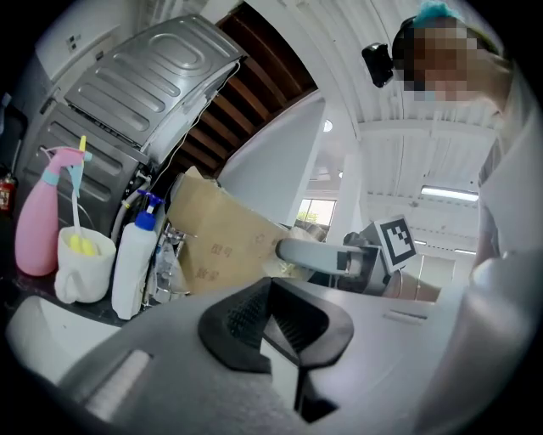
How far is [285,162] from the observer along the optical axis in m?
1.125

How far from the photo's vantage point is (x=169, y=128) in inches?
14.99

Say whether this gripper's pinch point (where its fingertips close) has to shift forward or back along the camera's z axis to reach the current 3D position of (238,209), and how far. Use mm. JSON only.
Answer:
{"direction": "forward", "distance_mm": 202}

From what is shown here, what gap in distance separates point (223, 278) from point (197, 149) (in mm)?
2103

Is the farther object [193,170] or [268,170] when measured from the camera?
[268,170]

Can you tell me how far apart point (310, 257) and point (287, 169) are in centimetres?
104.7

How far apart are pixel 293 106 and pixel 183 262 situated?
2.243 meters

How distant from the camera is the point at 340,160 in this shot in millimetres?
1988

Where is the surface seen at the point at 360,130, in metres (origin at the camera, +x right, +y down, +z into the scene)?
(1.226, -1.182, 1.369)

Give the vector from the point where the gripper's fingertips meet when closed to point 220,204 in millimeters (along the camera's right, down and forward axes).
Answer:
(-127, -79, 173)

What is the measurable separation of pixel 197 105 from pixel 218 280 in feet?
2.752

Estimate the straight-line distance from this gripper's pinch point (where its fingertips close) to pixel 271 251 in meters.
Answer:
0.312

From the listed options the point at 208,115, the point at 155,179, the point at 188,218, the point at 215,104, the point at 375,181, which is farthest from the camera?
the point at 375,181

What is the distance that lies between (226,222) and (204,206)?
0.063m

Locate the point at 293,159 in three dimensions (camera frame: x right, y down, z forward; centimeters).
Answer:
(19.7, -49.8, 106.8)

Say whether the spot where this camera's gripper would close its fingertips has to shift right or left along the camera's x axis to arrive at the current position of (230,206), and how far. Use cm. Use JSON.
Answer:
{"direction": "left", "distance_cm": 10.7}

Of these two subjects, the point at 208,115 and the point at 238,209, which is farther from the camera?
the point at 208,115

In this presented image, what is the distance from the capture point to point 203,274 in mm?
287

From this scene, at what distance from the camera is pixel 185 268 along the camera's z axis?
259mm

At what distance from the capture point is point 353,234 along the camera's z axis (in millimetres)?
183

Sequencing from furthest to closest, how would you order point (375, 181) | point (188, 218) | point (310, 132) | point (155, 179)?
point (375, 181) → point (310, 132) → point (155, 179) → point (188, 218)

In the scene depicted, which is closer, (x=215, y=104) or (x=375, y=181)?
(x=215, y=104)

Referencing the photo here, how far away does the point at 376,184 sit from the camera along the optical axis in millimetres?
2389

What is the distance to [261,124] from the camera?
1.517 meters

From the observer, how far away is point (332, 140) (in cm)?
169.2

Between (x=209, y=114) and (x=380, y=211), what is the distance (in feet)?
15.546

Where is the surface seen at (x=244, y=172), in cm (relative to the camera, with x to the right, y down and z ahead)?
(-35.3, -57.4, 161.5)
